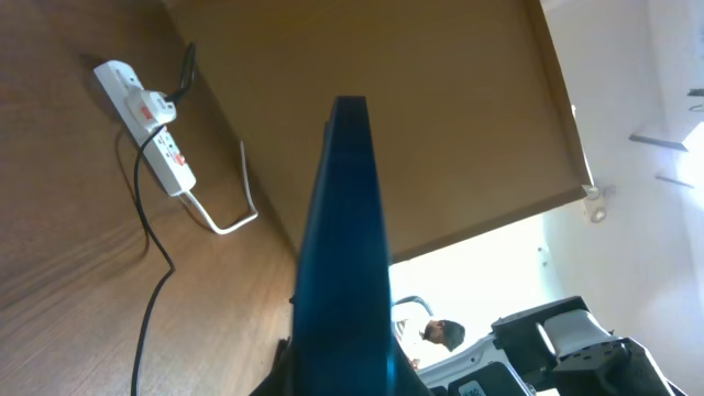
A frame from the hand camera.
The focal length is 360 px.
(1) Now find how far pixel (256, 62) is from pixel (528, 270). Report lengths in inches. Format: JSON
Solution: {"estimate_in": 106.3}
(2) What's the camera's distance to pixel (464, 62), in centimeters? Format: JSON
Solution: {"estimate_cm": 82.0}
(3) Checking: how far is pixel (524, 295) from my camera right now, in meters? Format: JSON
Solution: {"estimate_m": 2.869}
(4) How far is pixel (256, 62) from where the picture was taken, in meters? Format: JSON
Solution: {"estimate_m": 0.839}
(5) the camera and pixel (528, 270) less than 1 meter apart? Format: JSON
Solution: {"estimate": false}
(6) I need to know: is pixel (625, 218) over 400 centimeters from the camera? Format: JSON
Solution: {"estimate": false}
